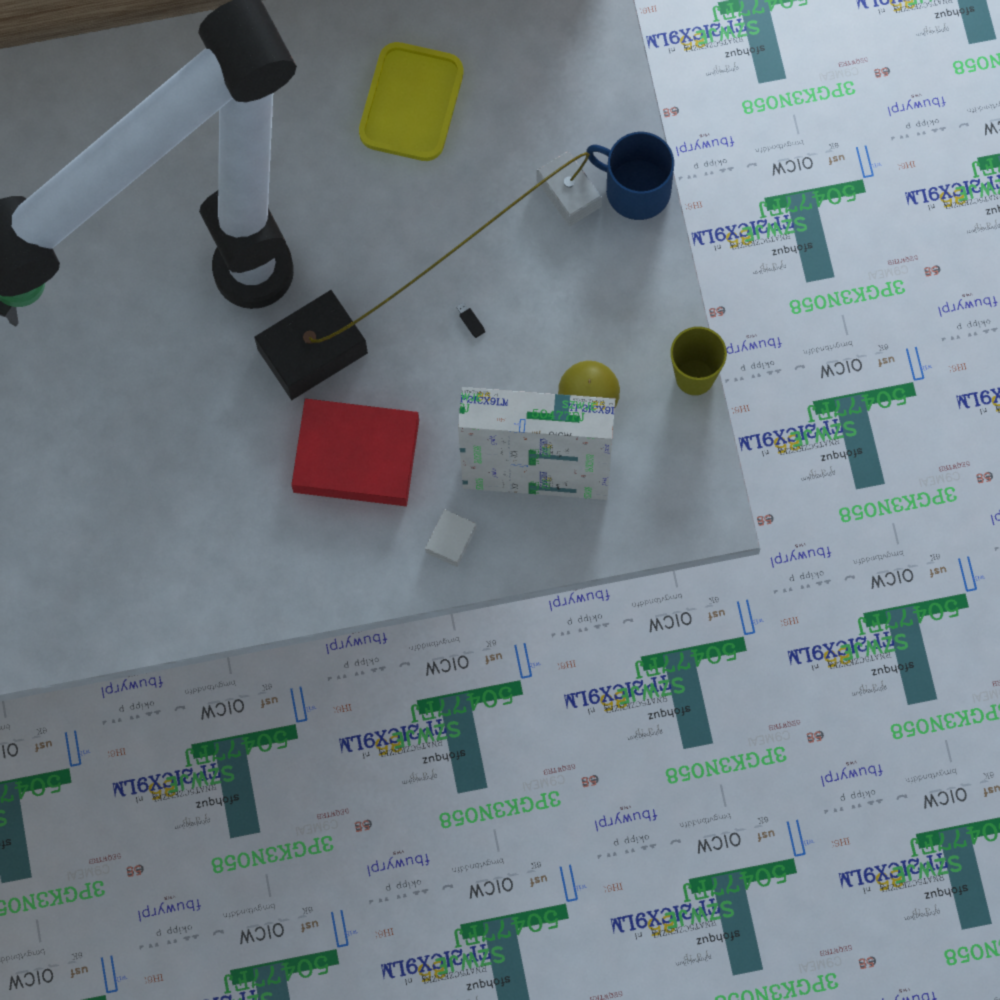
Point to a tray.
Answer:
(411, 101)

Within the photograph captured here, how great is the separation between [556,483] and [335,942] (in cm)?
111.9

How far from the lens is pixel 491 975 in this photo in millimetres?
4867

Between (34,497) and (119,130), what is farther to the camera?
(34,497)

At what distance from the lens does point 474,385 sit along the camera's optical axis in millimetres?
4209

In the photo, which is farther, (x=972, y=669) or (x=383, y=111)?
(x=972, y=669)

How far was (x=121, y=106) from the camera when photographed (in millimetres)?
4332

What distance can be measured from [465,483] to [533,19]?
2.311ft

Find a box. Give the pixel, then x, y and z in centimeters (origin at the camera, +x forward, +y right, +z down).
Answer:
[355, 452], at (414.4, -19.6, -6.4)

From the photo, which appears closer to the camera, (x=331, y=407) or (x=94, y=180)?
(x=94, y=180)

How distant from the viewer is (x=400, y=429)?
4152 millimetres

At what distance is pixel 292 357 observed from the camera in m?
4.161

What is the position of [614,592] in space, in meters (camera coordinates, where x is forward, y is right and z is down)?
(5.041, 0.189, 0.152)

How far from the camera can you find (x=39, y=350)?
4.230 metres

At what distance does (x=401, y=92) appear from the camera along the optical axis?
14.204 feet

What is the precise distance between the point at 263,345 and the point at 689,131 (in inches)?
53.09

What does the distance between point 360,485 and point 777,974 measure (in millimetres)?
1236

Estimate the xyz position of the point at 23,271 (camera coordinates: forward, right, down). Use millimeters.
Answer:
(3716, -578, -277)

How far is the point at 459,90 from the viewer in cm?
433.2
